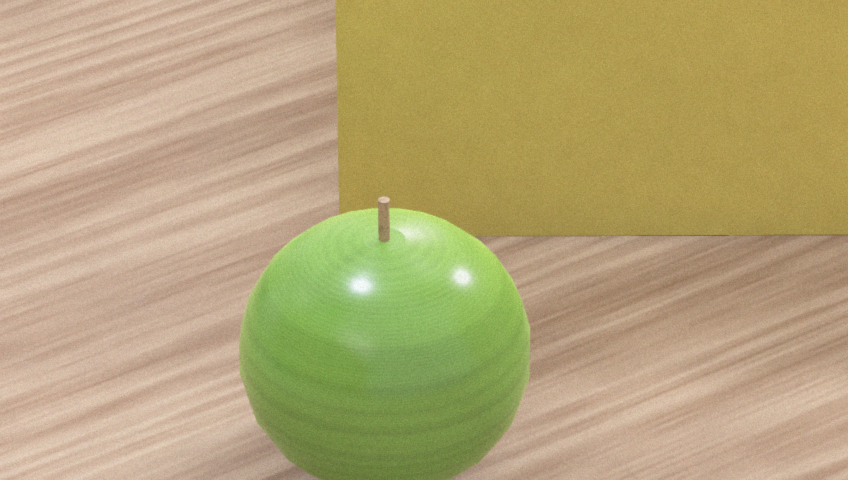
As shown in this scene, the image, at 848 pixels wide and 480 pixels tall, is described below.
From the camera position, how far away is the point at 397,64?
31.45 inches

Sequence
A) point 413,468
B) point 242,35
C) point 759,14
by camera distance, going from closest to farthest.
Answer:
point 413,468, point 759,14, point 242,35

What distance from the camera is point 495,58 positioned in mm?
798

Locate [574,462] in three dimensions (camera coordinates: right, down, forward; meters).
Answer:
(0.034, 0.050, 0.753)

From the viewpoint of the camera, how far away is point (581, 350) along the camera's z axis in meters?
0.79

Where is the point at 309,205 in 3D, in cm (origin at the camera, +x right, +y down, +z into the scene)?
(-2.9, -0.9, 83.9)

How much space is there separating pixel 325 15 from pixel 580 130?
13.1cm

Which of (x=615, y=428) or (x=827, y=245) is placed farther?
(x=827, y=245)

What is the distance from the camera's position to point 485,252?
0.73 metres

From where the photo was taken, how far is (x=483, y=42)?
79.6 cm

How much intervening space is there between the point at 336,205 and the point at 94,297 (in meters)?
0.07

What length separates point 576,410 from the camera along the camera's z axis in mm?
769

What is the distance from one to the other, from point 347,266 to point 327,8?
21.7 cm

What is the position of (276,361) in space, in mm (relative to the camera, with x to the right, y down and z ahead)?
(-31, 26, 715)

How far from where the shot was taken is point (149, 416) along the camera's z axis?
76.7cm

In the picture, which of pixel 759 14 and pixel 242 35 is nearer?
pixel 759 14

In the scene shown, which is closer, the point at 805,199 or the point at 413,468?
the point at 413,468

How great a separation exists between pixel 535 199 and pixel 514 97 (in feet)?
0.10

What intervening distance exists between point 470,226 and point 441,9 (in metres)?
0.06

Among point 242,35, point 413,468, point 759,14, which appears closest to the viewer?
point 413,468

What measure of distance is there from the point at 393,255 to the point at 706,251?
130 mm

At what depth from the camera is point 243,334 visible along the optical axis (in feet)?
2.40

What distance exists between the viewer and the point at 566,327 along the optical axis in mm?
796
